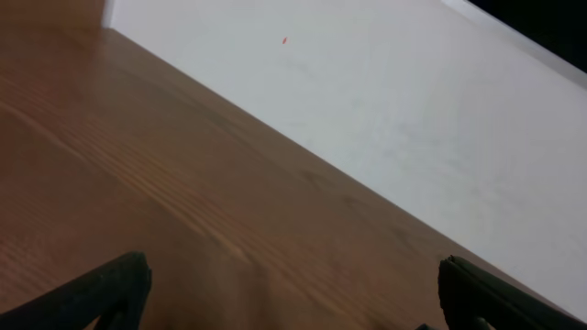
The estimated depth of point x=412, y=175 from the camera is 60 cm.
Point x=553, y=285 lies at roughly 61 cm from the camera.
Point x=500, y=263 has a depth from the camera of 62 cm.
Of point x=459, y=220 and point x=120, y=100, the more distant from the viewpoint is point x=459, y=220.
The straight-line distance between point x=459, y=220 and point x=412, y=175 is 14 cm.
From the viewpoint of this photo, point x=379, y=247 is 47 cm away.
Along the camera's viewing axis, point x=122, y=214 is 30 cm out.
